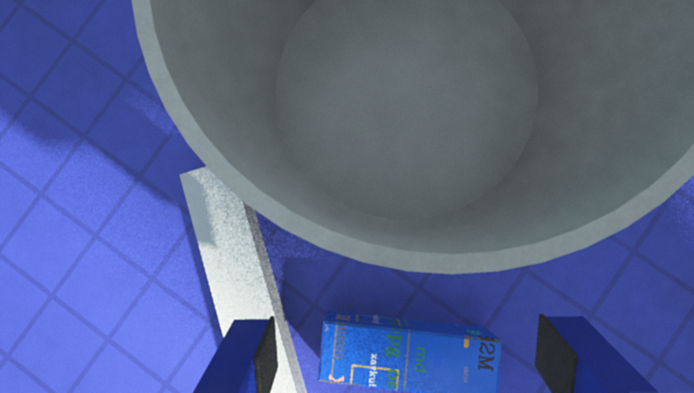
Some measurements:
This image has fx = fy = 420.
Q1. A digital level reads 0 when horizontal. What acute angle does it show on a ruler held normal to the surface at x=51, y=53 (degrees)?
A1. approximately 90°

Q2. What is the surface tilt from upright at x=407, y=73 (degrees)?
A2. approximately 90°

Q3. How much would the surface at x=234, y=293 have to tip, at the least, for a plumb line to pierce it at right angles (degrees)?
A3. approximately 0°

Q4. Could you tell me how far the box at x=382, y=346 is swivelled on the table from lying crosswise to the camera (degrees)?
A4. approximately 6°

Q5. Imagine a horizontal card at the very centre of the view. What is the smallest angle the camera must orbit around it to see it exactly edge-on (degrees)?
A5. approximately 85°

